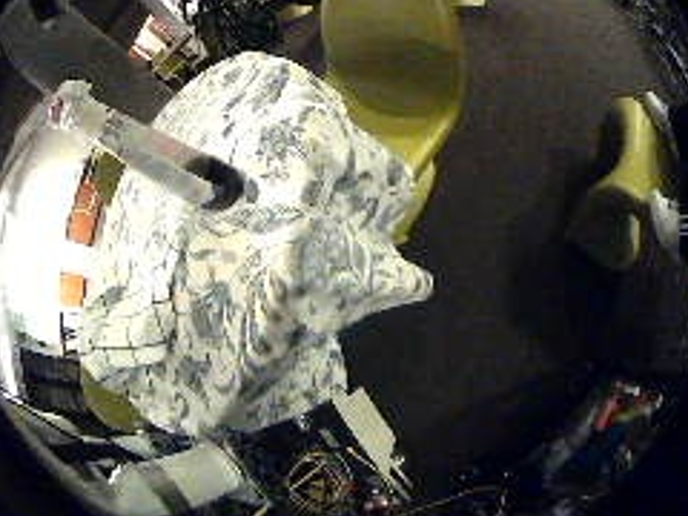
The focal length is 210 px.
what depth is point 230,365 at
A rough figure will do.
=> 8 inches
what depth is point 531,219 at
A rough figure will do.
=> 31 inches
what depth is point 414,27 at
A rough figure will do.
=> 12 inches
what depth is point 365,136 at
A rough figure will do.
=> 13 inches
